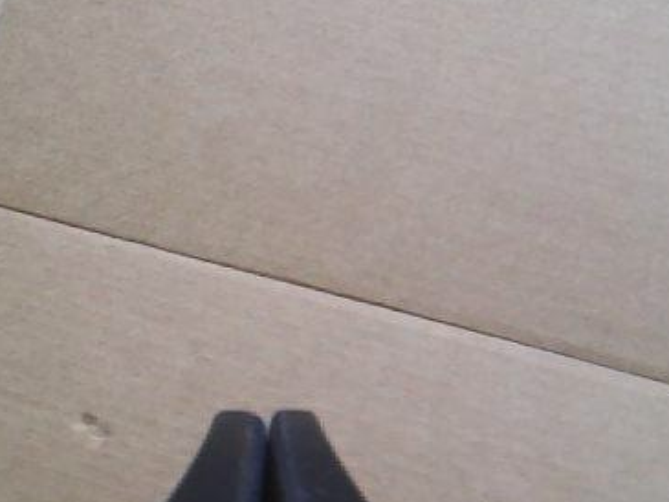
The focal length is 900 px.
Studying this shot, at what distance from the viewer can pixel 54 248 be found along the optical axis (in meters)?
0.27

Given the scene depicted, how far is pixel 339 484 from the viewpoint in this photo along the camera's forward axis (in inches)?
3.88

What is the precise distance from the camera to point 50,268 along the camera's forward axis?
0.874 feet

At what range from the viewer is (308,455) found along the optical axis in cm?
10.5
